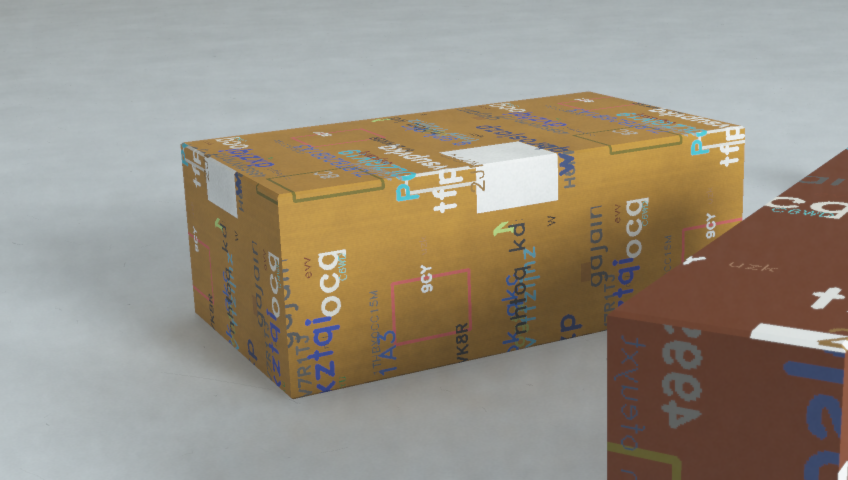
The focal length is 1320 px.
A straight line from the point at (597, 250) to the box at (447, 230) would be 2.2 inches long.
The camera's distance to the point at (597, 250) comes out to 16.8 inches.
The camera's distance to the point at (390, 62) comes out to 42.2 inches.
